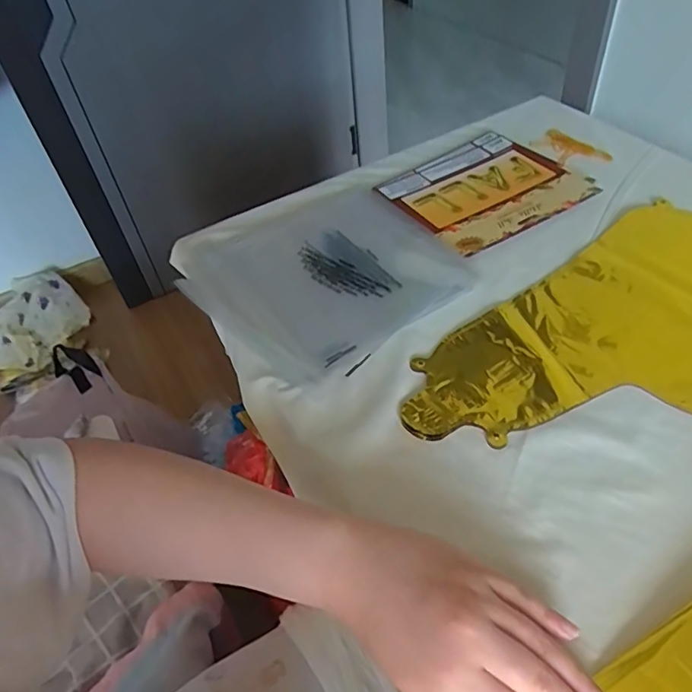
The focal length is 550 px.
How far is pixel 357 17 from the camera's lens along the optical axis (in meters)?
1.730

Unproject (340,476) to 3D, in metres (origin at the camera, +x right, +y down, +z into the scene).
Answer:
(-0.004, 0.098, 0.412)

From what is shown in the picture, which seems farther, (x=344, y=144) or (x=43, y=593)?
(x=344, y=144)

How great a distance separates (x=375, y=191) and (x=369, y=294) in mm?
186

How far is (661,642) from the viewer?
308 millimetres

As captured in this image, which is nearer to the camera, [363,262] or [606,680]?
[606,680]

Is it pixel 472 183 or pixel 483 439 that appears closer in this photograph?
pixel 483 439

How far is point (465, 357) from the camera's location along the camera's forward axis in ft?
1.553

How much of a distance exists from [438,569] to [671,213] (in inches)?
18.45

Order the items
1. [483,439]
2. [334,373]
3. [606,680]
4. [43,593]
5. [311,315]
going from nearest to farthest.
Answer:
[606,680], [43,593], [483,439], [334,373], [311,315]

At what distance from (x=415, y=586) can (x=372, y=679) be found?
0.280 m

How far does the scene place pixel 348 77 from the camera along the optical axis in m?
1.811

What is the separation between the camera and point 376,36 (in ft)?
5.967

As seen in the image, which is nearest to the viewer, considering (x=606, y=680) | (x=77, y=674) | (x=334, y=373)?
(x=606, y=680)

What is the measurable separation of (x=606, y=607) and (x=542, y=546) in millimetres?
48

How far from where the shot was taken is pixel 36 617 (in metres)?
0.335

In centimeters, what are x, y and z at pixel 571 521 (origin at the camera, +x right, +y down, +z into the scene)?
(15.2, 11.8, 37.1)

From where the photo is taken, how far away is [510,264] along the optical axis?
1.790ft

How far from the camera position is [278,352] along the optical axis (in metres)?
0.488

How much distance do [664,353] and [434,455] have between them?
214mm

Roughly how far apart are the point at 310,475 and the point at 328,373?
8.8cm

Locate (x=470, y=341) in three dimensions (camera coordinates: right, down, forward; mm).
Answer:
(109, -4, 484)

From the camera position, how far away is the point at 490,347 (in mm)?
477
